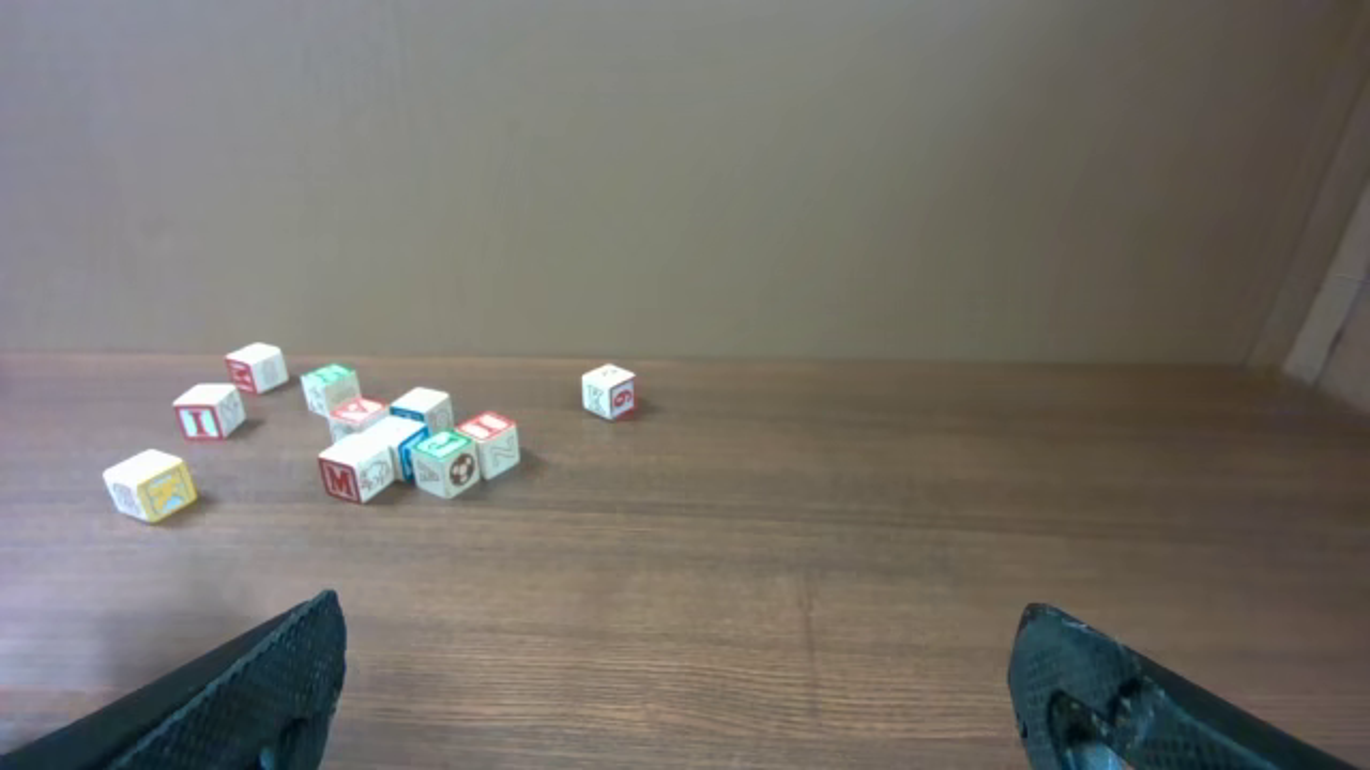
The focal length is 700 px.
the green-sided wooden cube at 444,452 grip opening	4 centimetres
